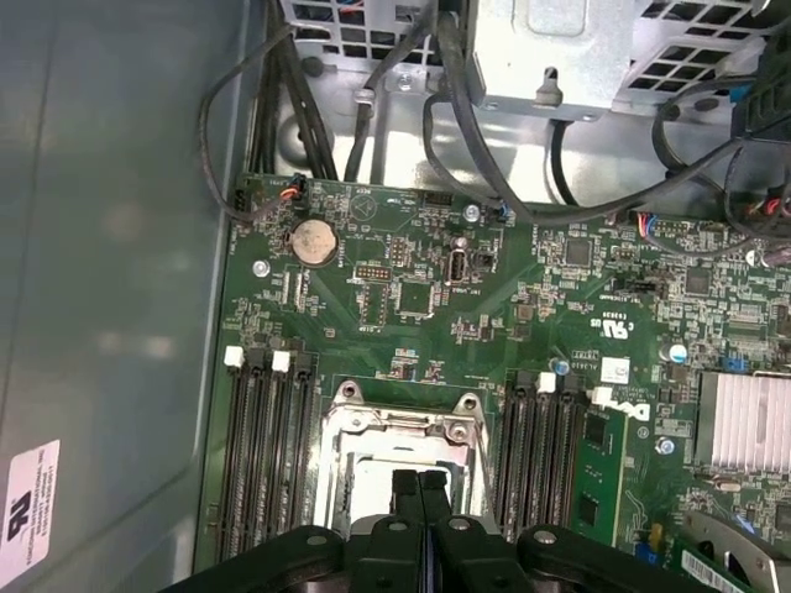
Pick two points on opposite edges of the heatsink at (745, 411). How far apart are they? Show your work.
Real span ~ 4.3 cm
Endpoints: (742, 471), (747, 376)
Span in pixels = sqrt((747 - 742)**2 + (471 - 376)**2) = 95 px
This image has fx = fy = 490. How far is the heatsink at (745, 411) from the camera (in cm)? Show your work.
Distance from the camera = focal length * real span / span in pixels = 490 * 4.3 / 95 = 22.2 cm
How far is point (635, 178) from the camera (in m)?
0.244
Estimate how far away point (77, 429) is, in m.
0.131
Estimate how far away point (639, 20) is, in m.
0.187
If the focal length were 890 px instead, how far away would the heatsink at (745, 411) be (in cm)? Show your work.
Distance from the camera = focal length * real span / span in pixels = 890 * 4.3 / 95 = 40.3 cm
